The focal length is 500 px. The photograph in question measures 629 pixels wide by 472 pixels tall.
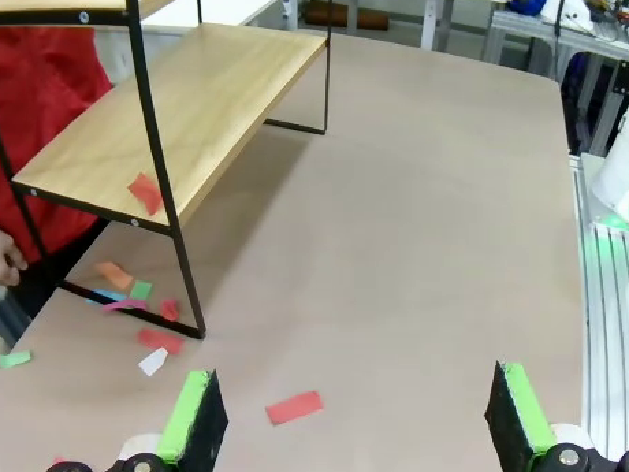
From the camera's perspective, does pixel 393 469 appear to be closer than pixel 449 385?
Yes

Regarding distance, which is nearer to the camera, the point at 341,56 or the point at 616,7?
the point at 341,56

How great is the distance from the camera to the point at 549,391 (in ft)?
1.485

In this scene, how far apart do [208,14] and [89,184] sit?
2.950 ft

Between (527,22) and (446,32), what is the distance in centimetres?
103.7

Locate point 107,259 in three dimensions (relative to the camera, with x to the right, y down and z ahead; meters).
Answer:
(-0.254, 0.029, 0.575)

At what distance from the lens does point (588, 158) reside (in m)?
0.971

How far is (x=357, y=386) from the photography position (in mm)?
463

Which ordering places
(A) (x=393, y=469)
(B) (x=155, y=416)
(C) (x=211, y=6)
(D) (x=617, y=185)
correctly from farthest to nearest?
1. (C) (x=211, y=6)
2. (D) (x=617, y=185)
3. (B) (x=155, y=416)
4. (A) (x=393, y=469)

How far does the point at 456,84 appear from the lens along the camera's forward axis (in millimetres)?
905

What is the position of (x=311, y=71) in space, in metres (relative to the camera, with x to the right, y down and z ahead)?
(-0.008, -0.314, 0.919)

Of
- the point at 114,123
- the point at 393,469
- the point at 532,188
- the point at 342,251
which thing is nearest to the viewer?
the point at 393,469

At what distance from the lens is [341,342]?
0.499 m

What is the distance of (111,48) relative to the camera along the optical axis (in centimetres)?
147.4

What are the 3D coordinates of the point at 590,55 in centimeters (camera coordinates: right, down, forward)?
(133.6, -88.4, 205.5)

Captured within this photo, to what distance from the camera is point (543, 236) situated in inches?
24.08

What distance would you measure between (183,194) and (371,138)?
1.360 ft

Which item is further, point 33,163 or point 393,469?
point 33,163

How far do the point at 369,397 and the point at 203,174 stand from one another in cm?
25.8

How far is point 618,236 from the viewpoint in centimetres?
81.0

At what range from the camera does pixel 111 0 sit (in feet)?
0.882

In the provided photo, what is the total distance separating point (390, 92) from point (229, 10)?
1.889 ft

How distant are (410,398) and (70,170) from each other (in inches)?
15.48
